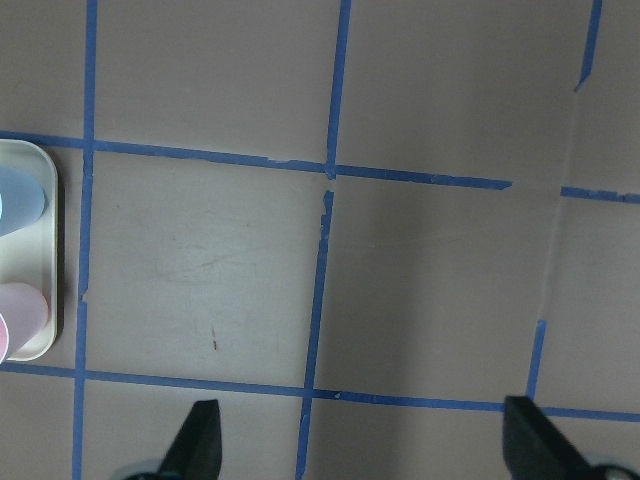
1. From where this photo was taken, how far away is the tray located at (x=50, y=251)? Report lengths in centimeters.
46
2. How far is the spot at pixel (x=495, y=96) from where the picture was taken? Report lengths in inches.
18
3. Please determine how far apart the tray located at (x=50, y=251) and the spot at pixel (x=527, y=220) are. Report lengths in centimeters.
48
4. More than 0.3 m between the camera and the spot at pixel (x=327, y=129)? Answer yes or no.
Yes.
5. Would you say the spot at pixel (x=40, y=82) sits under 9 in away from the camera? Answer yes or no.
No.
